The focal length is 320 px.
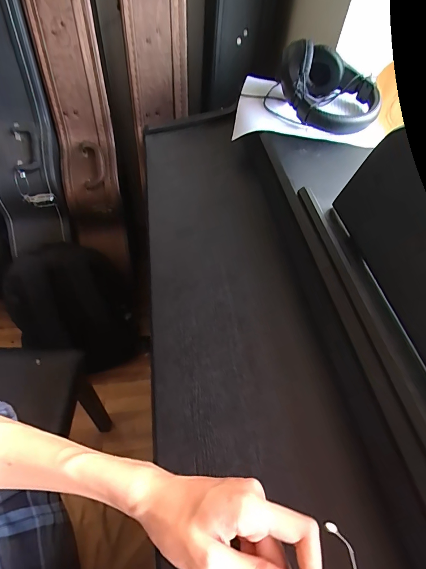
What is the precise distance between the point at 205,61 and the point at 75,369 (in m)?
1.003

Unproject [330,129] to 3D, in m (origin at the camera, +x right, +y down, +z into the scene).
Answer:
(0.204, -0.270, 0.563)

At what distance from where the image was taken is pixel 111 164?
3.295 ft

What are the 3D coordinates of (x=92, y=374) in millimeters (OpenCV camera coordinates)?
(-413, 306, 1104)

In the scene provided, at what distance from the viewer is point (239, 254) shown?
482 mm

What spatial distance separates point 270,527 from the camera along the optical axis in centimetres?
21.9

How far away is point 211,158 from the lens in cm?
62.6

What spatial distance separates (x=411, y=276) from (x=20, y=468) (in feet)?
1.633

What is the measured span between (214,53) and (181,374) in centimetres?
94.3

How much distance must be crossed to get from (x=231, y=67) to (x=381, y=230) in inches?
31.50

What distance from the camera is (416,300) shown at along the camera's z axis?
454 mm

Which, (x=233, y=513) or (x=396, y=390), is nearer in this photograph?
(x=233, y=513)

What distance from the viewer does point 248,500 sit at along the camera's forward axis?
22.6 cm

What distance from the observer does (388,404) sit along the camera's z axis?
11.22 inches

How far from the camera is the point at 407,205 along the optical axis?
0.402m

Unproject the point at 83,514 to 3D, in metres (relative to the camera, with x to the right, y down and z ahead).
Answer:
(-0.180, 0.320, 0.450)

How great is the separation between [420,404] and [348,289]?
0.414 ft

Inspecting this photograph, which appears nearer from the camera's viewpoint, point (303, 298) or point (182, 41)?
point (303, 298)

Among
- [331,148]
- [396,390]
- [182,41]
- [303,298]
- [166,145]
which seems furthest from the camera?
[182,41]

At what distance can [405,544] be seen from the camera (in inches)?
10.42

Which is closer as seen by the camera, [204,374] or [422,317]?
[204,374]

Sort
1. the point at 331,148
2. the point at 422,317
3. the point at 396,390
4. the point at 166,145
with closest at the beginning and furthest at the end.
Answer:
the point at 396,390 < the point at 422,317 < the point at 331,148 < the point at 166,145

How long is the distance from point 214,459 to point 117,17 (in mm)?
1243
